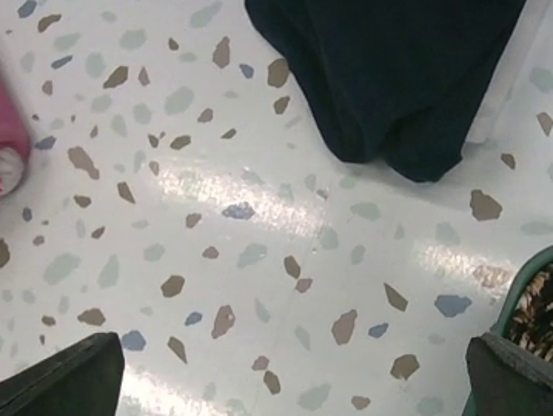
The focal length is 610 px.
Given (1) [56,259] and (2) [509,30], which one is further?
(1) [56,259]

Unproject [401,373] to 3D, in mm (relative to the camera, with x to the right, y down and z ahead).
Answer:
(68, 90, 319)

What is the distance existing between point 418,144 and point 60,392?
0.230 meters

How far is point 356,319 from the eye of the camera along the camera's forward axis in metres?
0.333

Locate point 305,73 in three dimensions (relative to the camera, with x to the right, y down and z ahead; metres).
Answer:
(0.017, -0.075, 0.350)

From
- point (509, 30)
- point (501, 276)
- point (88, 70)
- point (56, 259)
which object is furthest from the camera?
point (88, 70)

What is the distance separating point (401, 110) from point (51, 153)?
0.241 metres

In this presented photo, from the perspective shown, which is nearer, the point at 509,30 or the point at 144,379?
the point at 509,30

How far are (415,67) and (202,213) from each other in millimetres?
153

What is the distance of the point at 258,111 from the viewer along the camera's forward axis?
38.0cm

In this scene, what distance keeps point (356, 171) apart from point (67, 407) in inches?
10.32

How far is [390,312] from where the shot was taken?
0.329m

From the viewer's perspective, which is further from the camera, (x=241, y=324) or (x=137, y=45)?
(x=137, y=45)

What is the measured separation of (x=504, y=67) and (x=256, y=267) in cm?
17.7

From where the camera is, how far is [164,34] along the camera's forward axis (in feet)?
1.350

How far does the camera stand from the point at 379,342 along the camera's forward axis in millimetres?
326

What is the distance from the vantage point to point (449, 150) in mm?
296

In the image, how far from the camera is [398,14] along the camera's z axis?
30.0 centimetres

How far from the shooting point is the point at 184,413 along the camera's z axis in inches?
13.65

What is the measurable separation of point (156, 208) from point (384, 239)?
0.470ft

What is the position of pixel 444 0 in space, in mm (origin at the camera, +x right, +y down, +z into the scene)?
(77, -94, 286)

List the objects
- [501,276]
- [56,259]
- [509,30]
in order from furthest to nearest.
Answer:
[56,259], [501,276], [509,30]

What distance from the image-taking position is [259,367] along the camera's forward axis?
13.43 inches
